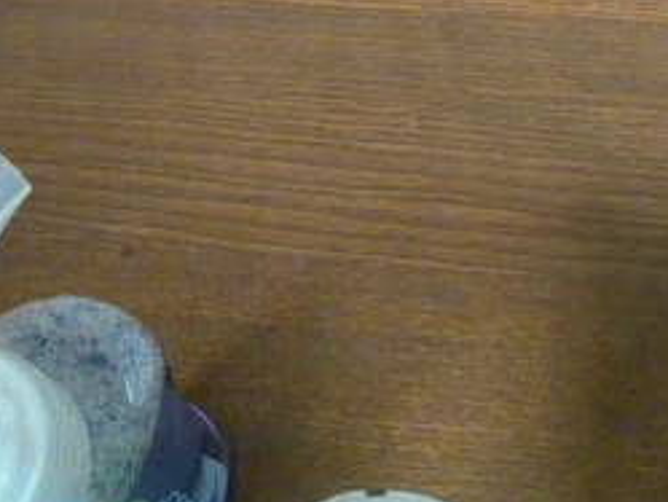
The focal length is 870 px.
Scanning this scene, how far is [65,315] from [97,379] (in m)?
0.02

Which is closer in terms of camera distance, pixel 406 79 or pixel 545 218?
pixel 545 218

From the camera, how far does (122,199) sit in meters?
0.31

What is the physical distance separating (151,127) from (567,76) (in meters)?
0.15

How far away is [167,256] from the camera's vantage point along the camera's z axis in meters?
0.30

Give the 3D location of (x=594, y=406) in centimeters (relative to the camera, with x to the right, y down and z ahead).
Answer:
(8.1, 4.8, 26.3)

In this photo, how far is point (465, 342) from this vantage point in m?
0.28

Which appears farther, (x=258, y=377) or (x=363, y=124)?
(x=363, y=124)

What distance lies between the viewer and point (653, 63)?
12.51 inches

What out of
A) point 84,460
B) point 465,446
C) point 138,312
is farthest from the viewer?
point 138,312

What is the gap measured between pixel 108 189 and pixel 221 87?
0.184 ft

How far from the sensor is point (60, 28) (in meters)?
0.35

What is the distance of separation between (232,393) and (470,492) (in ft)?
0.26

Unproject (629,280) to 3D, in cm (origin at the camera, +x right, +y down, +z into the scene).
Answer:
(9.7, 1.0, 28.1)

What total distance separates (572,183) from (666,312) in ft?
0.18

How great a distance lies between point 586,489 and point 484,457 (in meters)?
0.03

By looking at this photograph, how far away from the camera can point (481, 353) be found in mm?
274

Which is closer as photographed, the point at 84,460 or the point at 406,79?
the point at 84,460

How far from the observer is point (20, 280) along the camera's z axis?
11.80 inches

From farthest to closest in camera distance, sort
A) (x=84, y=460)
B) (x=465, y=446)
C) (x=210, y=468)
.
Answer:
(x=465, y=446)
(x=210, y=468)
(x=84, y=460)

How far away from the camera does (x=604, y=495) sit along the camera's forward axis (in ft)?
0.82

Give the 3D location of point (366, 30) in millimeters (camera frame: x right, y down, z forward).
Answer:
(13, -83, 335)

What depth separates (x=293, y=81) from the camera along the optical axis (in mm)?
327
